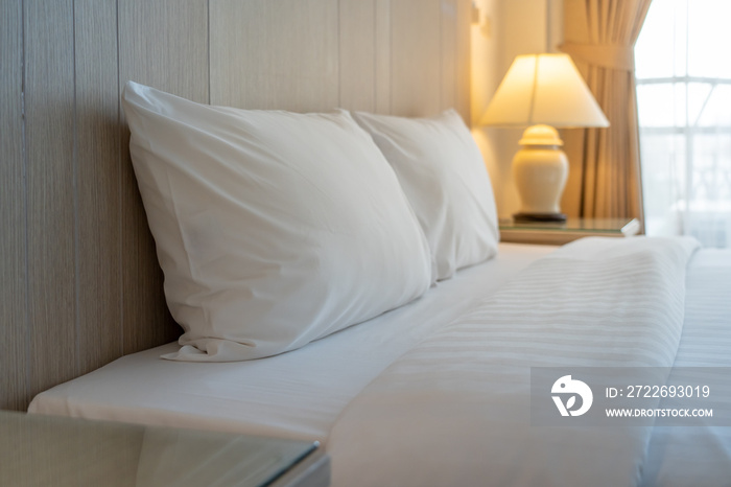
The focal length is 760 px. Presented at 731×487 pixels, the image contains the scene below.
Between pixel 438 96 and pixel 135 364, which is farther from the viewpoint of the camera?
pixel 438 96

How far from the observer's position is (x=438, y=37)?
2.64 metres

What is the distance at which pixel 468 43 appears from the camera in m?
3.02

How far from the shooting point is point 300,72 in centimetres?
175

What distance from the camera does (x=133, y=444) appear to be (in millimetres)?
625

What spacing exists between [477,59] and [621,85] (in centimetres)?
74

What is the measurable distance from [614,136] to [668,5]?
61 centimetres

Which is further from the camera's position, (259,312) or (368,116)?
(368,116)

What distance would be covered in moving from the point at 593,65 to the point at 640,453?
3.14 meters

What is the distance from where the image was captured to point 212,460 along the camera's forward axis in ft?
1.88

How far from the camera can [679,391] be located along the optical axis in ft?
2.75

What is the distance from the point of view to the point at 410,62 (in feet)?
7.95

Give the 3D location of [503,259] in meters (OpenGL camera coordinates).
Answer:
(0.39, -0.05, -2.15)

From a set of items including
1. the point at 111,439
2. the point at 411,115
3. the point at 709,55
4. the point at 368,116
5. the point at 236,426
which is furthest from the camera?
the point at 709,55

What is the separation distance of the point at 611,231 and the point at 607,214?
37.7 inches

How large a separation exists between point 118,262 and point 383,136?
0.85m

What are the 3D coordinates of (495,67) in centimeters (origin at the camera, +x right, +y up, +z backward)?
(61, 82, -355)

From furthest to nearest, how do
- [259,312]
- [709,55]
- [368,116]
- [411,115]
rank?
1. [709,55]
2. [411,115]
3. [368,116]
4. [259,312]

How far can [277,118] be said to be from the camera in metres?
1.33

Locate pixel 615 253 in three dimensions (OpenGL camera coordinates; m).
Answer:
(0.58, -0.02, -1.76)

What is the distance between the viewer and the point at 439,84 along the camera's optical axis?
8.83 ft

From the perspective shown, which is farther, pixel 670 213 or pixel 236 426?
pixel 670 213

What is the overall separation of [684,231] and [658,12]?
3.24 feet
